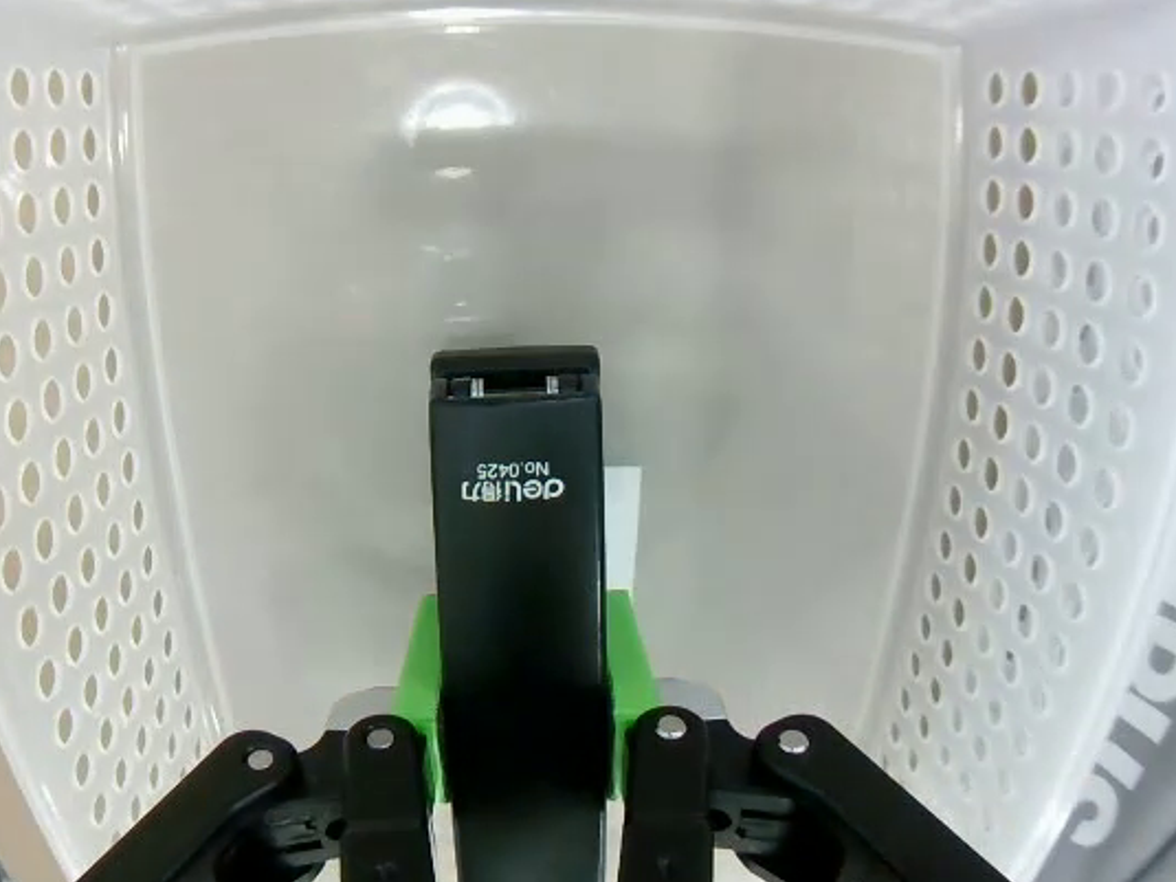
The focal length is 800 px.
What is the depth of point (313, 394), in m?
0.175
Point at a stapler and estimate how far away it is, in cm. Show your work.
Pixel: (515, 625)
Edges: (437, 628), (606, 623)
Size in the image = sqrt((606 - 437)**2 + (628 - 623)**2) = 169 px
Real size ~ 2.6 cm
Distance from the camera = focal length * real size / size in the image = 800 * 2.6 / 169 = 12.3 cm
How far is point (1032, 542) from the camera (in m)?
0.143
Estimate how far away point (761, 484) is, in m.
0.182
